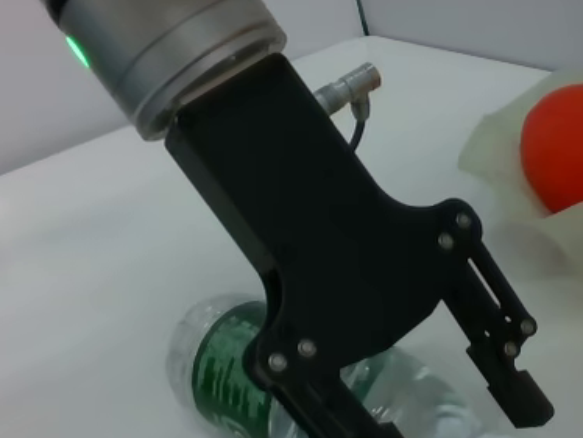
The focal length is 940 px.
the point at <175, 194> camera depth	70.8 centimeters
3D dist the point at <175, 194> to the point at <195, 287>	16.3 centimeters
more distant: the point at <127, 267> or the point at <508, 116>	the point at <127, 267>
the point at <413, 67> observed depth	83.2 centimeters
est. distance the point at <97, 423> to the point at <348, 374>	17.1 centimeters
the point at <127, 267> distance from the point at <508, 116>	25.8 centimeters
camera range to the point at <97, 423>	45.5 centimeters
the point at <348, 374>/the point at <195, 287> closer to camera	the point at <348, 374>
